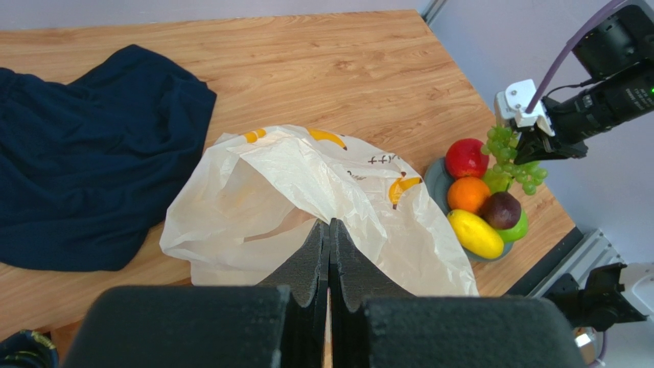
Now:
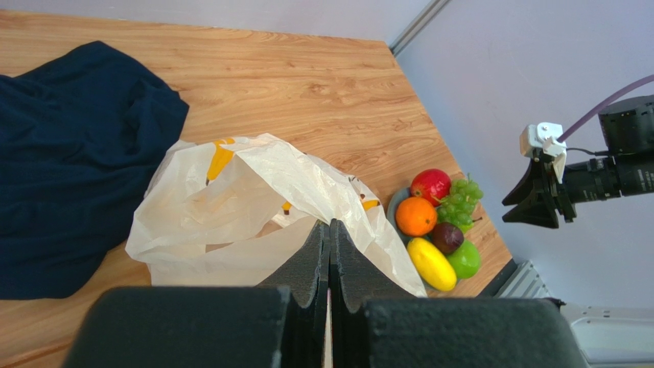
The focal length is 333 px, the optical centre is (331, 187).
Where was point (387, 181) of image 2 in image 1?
[423, 152]
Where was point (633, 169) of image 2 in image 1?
moved
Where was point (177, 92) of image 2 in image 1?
[204, 82]
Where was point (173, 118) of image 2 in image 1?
[202, 107]
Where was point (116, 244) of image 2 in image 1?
[156, 222]
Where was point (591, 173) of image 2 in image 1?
moved
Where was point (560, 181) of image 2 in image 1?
moved
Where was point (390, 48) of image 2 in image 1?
[422, 15]
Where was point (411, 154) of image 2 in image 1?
[449, 123]
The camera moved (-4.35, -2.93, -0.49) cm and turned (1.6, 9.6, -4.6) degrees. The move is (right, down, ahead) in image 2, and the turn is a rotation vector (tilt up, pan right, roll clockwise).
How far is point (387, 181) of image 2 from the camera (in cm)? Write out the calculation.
Same point in image 1: (423, 152)
Lens distortion: small
With the camera's turn undone = (423, 152) rotated by (-1.6, -9.6, 4.6) degrees = (367, 167)
Shift in x = 367 - 387 = -20 px
Pixels from centre = 367 - 331 = 36 px
Depth = (focal length * move right - pixels from centre * move ahead) / shift = (333 * (-4.35) - 36 * (-0.49)) / (-20) = (-1448.55 - (-17.64)) / (-20) = -1430.91 / (-20) = 71.5 cm
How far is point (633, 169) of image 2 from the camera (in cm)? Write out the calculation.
Same point in image 1: it moved, so can't triangulate
Depth by eye ~ 40.8 cm
